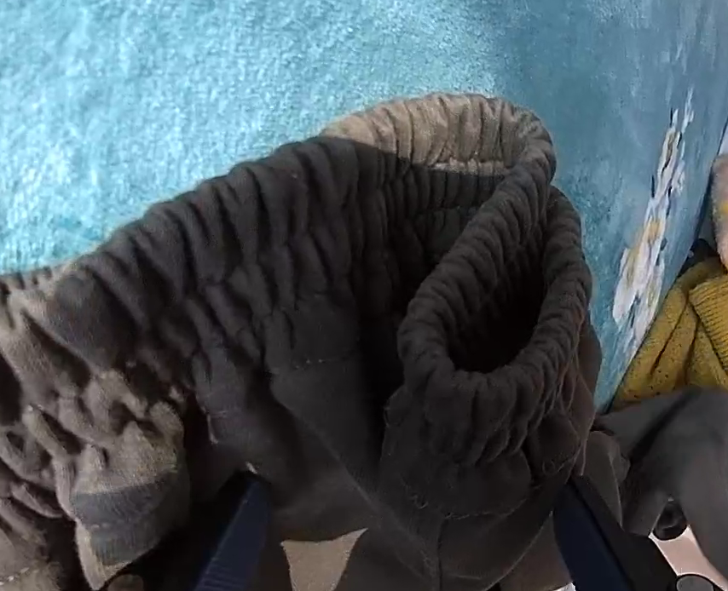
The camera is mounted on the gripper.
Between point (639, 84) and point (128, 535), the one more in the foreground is point (128, 535).
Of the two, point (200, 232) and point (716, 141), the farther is point (716, 141).
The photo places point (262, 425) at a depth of 98mm.
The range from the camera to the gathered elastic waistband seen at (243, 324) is 91mm.
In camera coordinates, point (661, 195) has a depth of 342mm.
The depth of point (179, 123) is 89mm.
